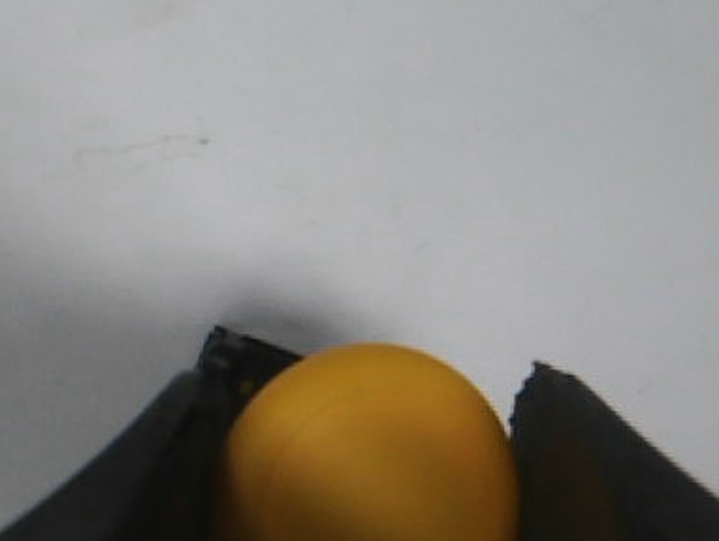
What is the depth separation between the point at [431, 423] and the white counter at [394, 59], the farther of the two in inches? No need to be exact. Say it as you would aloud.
three inches
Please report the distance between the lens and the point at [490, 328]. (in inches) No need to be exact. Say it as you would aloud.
eight inches
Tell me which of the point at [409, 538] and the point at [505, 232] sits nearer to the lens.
the point at [409, 538]
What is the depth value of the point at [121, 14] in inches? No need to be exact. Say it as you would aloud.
seven inches
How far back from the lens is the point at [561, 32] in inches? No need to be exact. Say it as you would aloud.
eight inches
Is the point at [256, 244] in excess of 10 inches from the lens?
nope
